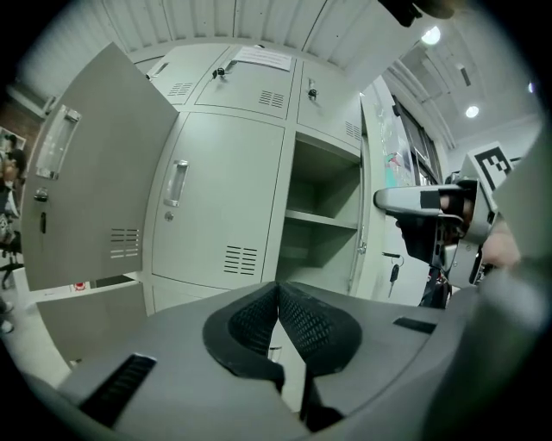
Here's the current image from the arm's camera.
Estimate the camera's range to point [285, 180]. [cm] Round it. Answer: Depth: 31 cm.
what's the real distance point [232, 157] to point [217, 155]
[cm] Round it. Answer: About 4 cm apart.
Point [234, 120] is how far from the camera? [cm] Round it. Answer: I'd say 28 cm.
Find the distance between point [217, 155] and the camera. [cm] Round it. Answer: Its depth is about 27 cm.
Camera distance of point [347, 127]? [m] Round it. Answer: The camera is 0.37 m from point [347, 127].
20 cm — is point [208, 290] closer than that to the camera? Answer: No.
